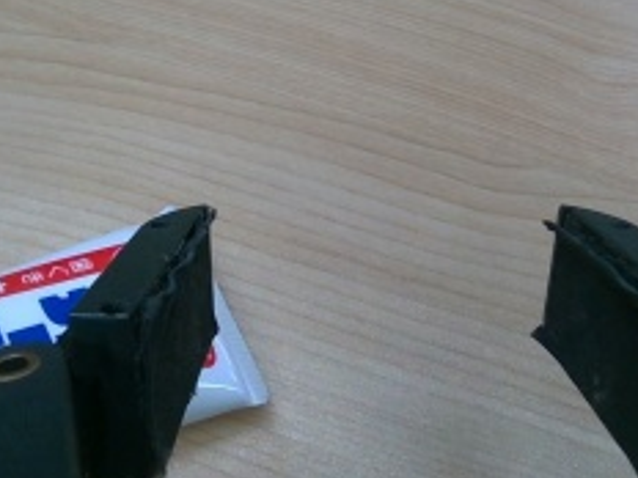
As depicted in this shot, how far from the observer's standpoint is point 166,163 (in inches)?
7.40

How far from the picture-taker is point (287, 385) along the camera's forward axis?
150mm

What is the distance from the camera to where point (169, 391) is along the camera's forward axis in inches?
3.18

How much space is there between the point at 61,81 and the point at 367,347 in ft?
0.47

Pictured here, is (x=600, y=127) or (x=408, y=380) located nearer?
(x=408, y=380)

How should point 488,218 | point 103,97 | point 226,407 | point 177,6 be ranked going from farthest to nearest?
1. point 177,6
2. point 103,97
3. point 488,218
4. point 226,407

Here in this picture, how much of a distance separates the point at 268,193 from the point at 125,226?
0.04 m

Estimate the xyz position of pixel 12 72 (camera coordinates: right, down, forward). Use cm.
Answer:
(-10.9, -5.9, 21.1)

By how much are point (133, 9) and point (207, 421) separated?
0.16m

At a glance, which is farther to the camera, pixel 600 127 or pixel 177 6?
pixel 177 6

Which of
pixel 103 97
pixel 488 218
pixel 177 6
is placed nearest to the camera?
pixel 488 218

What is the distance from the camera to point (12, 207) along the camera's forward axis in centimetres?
18.0

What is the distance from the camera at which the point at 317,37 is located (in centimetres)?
21.9

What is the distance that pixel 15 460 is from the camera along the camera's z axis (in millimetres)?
56

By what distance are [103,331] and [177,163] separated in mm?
125

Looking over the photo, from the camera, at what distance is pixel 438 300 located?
0.16 metres

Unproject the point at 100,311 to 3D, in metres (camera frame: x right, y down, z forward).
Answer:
(-0.025, 0.008, 0.070)

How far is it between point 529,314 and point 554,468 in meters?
0.04

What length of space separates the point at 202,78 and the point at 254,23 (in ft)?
0.11

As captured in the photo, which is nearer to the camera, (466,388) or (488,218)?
(466,388)

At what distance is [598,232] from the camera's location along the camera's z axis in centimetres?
8.6

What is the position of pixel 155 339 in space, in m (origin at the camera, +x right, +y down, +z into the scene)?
(-0.020, 0.012, 0.075)

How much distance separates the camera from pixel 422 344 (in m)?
0.15
